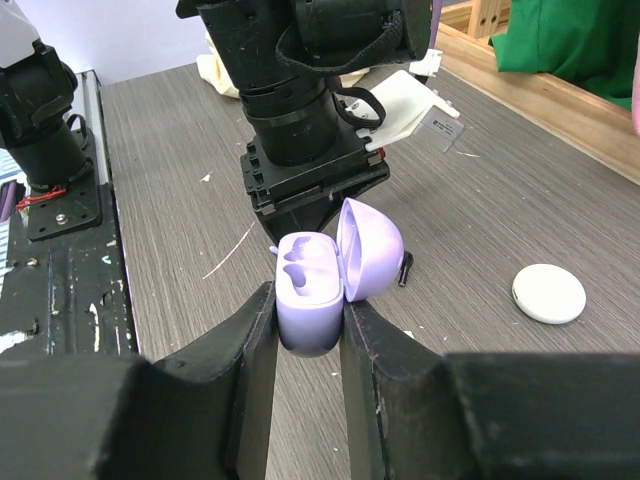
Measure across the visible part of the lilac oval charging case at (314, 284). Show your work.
True size ≈ 4.5 cm
Opposite edges: (278, 324), (380, 213)
Size in pixels = √((380 - 278)² + (324 - 213)²) = 151 px
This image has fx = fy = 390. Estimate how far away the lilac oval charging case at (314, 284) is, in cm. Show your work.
Distance = focal length × true size / size in pixels = 390 × 4.5 / 151 = 11.6 cm
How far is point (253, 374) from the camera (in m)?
0.084
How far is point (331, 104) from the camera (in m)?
0.254
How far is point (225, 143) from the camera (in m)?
0.485
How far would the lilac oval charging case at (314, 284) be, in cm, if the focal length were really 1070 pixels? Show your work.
Distance = focal length × true size / size in pixels = 1070 × 4.5 / 151 = 31.9 cm
